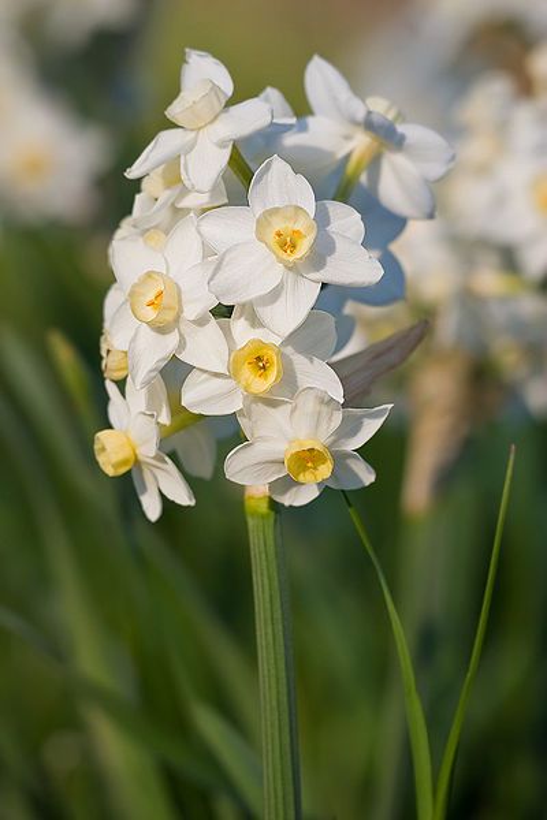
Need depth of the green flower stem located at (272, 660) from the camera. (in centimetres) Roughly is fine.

37

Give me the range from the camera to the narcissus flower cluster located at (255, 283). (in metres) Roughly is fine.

0.35

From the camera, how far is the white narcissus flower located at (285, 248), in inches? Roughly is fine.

14

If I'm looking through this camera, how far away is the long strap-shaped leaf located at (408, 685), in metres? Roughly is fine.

0.37

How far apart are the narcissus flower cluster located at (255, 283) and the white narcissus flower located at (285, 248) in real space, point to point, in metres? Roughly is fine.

0.01

